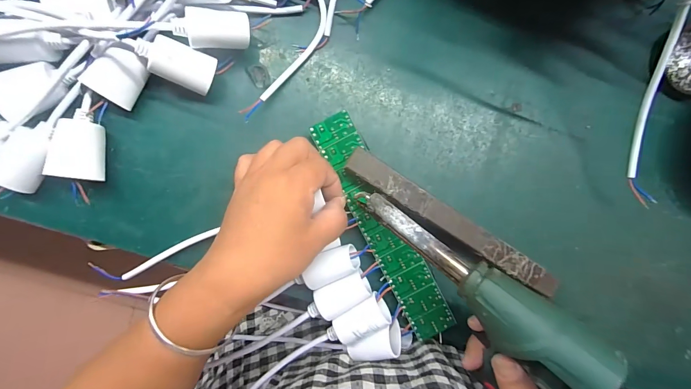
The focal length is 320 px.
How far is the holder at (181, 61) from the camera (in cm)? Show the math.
Edges: (136, 44), (213, 79)
True span ≈ 6.5 cm
Span in pixels = √((213 − 136)² + (79 − 44)²) = 85 px
Depth = focal length × true span / span in pixels = 320 × 6.5 / 85 = 24.5 cm
